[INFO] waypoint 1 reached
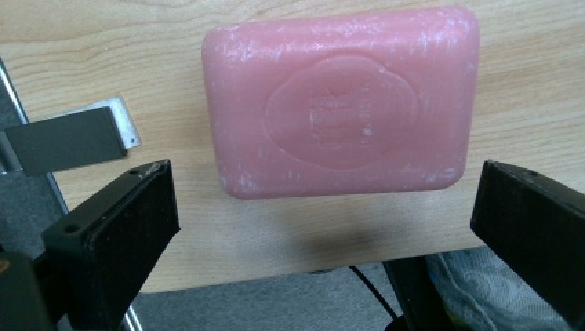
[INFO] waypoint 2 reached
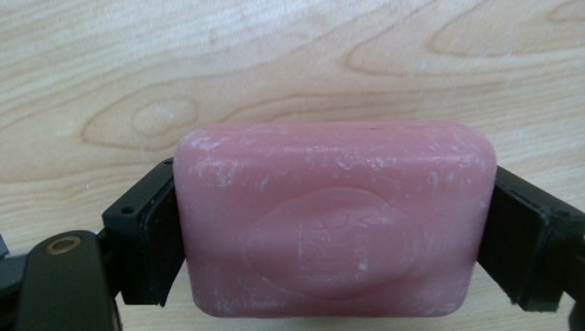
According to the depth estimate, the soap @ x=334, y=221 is 7.2 centimetres from the camera.
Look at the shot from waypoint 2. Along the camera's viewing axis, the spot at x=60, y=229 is 11.6 centimetres out.
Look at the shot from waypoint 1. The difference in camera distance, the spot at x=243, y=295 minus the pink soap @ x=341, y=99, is 75.1 centimetres.
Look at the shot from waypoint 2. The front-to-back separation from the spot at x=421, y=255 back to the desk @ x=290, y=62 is 2.6 centimetres.
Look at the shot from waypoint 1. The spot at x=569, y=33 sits 10.0 centimetres from the camera.
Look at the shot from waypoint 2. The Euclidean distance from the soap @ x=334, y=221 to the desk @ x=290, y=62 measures 5.7 centimetres.
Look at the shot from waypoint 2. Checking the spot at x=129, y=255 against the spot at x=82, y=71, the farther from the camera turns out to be the spot at x=82, y=71.
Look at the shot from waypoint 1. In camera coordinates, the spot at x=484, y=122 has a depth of 10.9 centimetres.
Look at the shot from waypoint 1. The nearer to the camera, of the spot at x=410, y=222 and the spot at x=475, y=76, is the spot at x=475, y=76.
